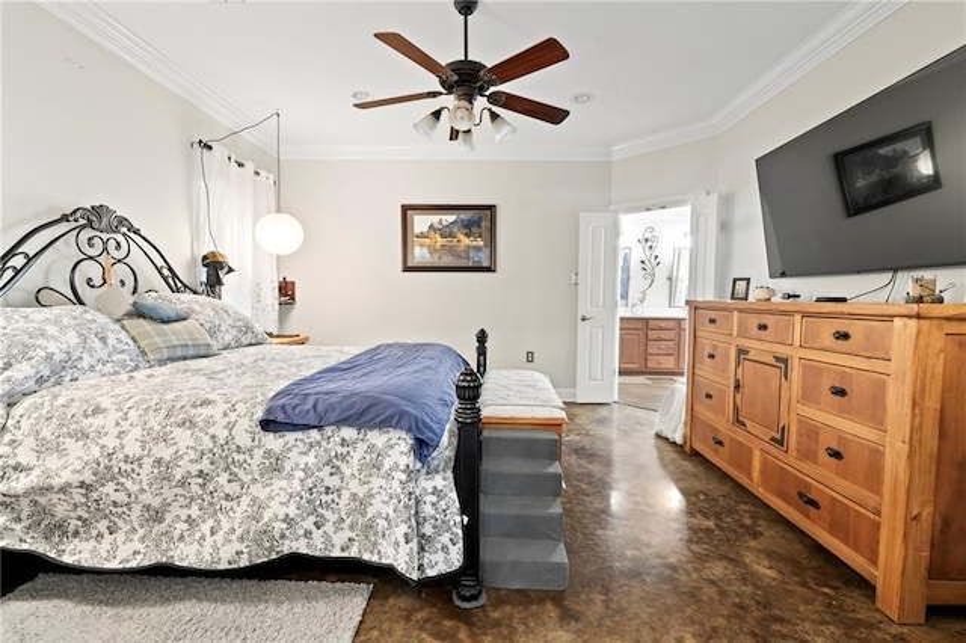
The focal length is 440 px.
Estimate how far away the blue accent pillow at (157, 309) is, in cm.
243.6
